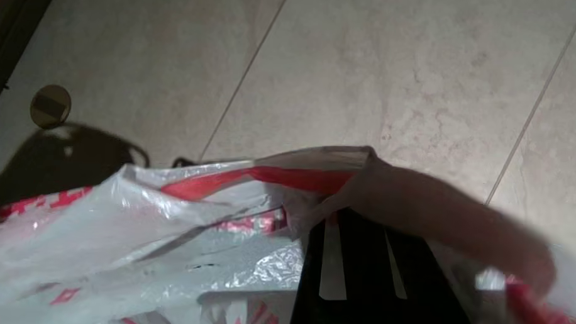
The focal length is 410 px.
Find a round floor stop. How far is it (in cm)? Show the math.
Pixel: (50, 105)
Opposite edges: (50, 84), (50, 129)
Apparent size = 129 - 84 = 45 px
True size ≈ 5.9 cm
Depth = focal length * true size / apparent size = 410 * 5.9 / 45 = 53.8 cm
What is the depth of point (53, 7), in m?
0.532
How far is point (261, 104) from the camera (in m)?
0.463
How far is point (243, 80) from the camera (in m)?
0.471
